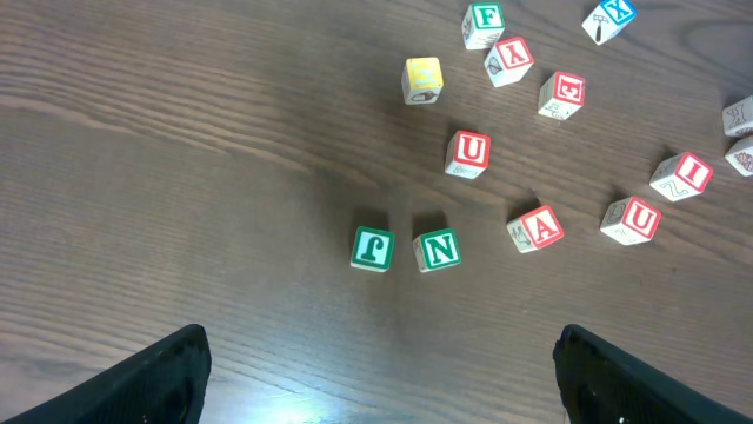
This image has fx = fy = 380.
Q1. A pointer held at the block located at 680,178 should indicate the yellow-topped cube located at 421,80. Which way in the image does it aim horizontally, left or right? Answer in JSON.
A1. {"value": "left"}

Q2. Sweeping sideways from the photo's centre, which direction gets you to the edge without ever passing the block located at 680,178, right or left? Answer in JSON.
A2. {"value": "left"}

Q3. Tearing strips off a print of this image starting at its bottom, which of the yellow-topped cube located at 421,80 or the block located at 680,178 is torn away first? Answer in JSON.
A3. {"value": "the block"}

